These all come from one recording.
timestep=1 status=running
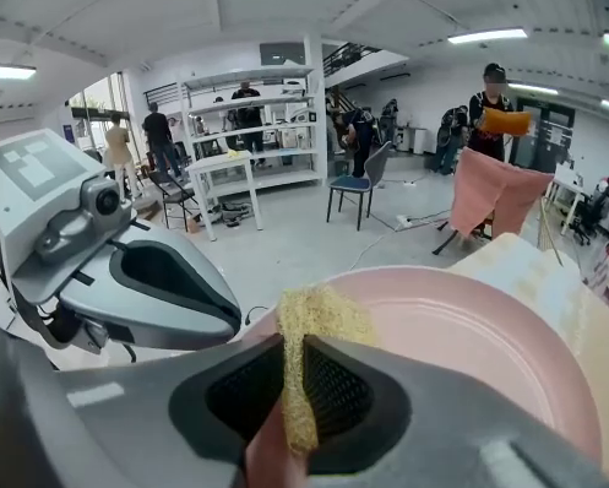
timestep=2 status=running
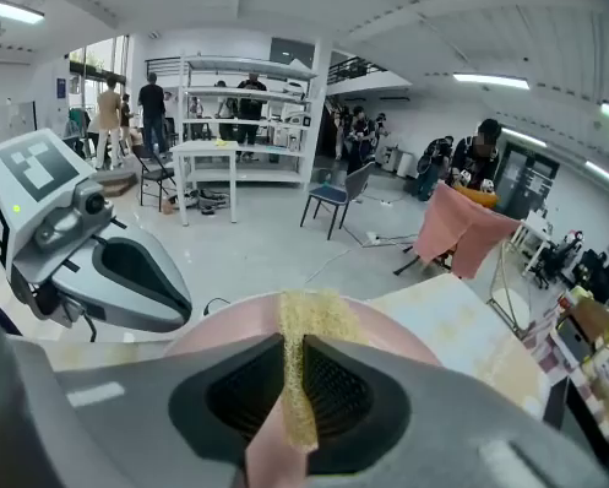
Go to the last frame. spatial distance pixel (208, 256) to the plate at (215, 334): 4.8 ft
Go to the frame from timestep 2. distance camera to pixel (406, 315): 0.7 ft
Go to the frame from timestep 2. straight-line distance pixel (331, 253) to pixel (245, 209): 3.9 ft
